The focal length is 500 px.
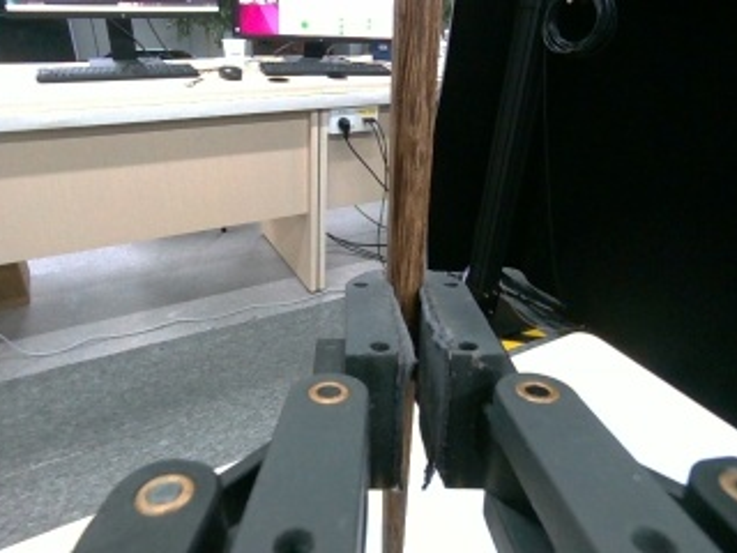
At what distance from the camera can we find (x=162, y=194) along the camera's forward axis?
1.43 m

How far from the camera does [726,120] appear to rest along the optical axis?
1.02m

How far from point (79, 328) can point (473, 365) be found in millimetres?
1823

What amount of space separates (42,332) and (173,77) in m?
0.92

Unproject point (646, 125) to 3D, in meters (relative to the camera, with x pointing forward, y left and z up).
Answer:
(1.171, -0.649, 0.353)

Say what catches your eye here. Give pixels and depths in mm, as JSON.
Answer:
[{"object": "chopstick", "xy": [411, 148], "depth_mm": 90}]

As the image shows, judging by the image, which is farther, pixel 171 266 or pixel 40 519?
pixel 171 266

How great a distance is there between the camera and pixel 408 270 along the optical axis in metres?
0.10

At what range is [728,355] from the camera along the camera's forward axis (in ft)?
3.70

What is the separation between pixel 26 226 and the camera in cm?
128.8

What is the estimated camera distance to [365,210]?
2480mm

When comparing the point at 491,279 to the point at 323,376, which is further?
the point at 491,279

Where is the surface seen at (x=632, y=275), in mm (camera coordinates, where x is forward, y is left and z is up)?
(1303, -685, 3)

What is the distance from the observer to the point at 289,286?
6.255 ft

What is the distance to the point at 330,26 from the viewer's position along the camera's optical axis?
69.86 inches

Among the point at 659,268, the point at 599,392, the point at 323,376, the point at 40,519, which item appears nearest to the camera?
the point at 323,376

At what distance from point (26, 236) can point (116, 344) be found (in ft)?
1.40

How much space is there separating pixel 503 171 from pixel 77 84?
1.23m
